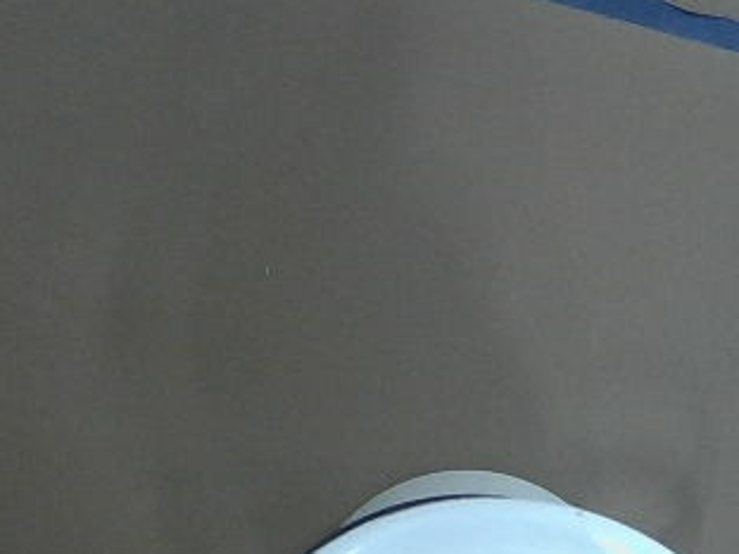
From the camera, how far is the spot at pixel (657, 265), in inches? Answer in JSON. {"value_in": 12.8}
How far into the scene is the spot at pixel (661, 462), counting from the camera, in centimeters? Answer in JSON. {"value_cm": 32.4}
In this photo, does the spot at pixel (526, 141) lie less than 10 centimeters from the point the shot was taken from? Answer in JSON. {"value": false}
